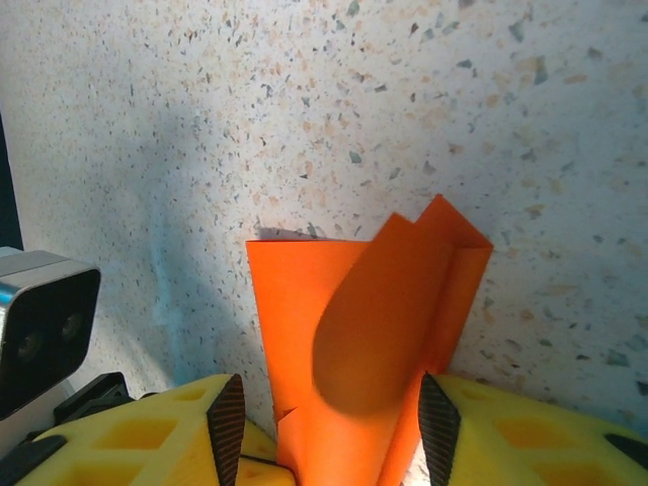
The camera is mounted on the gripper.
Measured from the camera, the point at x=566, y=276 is 7.2 centimeters away.
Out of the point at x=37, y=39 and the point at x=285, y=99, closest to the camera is the point at x=285, y=99.
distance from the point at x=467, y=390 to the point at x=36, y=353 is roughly 12.6 centimeters
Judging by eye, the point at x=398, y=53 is 8.8 centimeters from the camera.
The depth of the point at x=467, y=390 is 8.0 centimeters.
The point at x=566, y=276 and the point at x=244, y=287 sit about 10.7 centimeters from each other.
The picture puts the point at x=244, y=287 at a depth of 14.9 centimeters.
